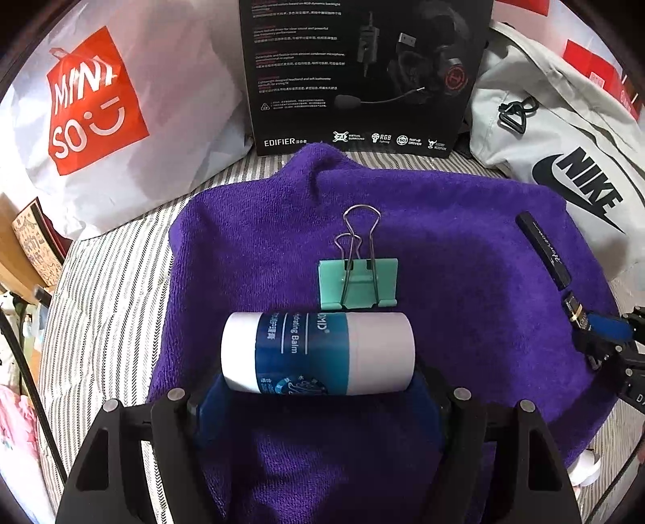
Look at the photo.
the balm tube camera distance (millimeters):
87
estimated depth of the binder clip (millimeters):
127
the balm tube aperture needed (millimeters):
33
